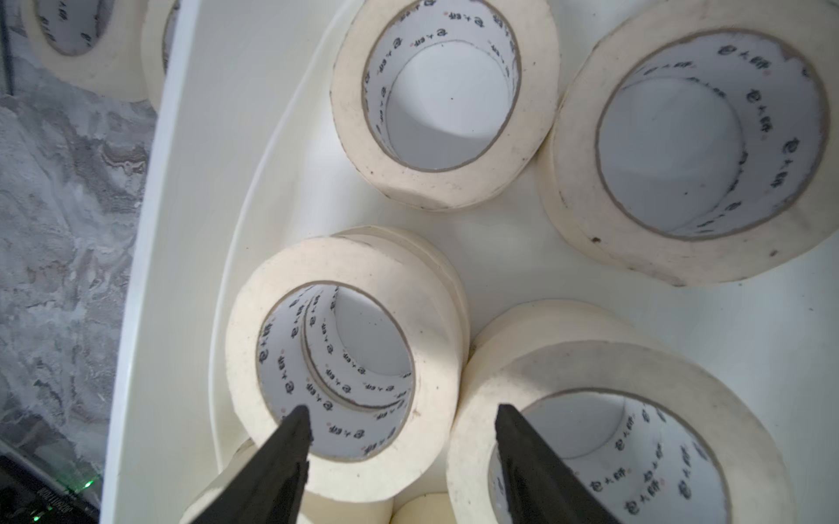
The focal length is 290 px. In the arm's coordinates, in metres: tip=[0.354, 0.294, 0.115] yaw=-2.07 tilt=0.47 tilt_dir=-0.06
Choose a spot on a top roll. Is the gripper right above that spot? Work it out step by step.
Top roll: pixel (511, 28)
Where the gripper would land: (424, 378)
Gap right in the picture ~ 0.038 m
Gap up in the picture ~ 0.153 m
Picture right, in the arm's axes = (cos(yaw), sin(yaw)) = (cos(-2.07), sin(-2.07)) = (-0.479, -0.878)
Picture up, in the arm's axes = (-sin(yaw), cos(yaw)) = (0.878, -0.479)
Move = gap right * picture right + gap up * picture up = 0.038 * (-0.479, -0.878) + 0.153 * (0.878, -0.479) = (0.116, -0.107) m
Target = tip + move = (0.354, 0.294) + (0.116, -0.107) = (0.470, 0.187) m
Distance to move = sqrt(0.116**2 + (-0.107)**2) = 0.158 m
Lined up (within 0.02 m)? 0.158 >= 0.02, so no
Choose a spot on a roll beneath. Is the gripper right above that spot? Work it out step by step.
Roll beneath: pixel (383, 413)
Where the gripper would land: (424, 378)
Gap right in the picture ~ -0.027 m
Gap up in the picture ~ -0.033 m
Picture right, in the arm's axes = (cos(yaw), sin(yaw)) = (cos(-2.07), sin(-2.07)) = (-0.479, -0.878)
Picture up, in the arm's axes = (-sin(yaw), cos(yaw)) = (0.878, -0.479)
Move = gap right * picture right + gap up * picture up = -0.027 * (-0.479, -0.878) + (-0.033) * (0.878, -0.479) = (-0.016, 0.040) m
Target = tip + move = (0.354, 0.294) + (-0.016, 0.040) = (0.338, 0.334) m
Distance to move = sqrt((-0.016)**2 + 0.040**2) = 0.043 m
Lined up (within 0.02 m)? 0.043 >= 0.02, so no
